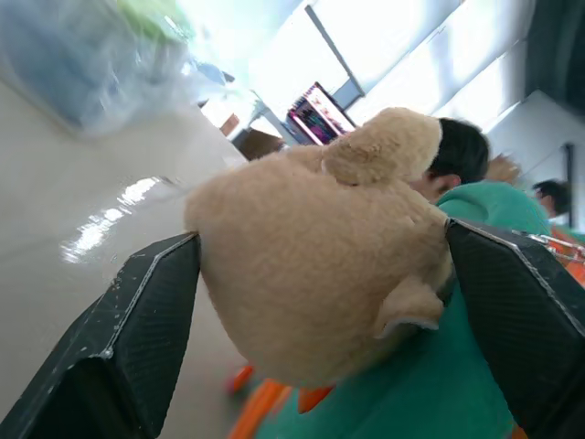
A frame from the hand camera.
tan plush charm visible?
Yes
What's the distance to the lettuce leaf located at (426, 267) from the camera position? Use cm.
Not visible
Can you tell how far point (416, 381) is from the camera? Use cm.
8.8 cm
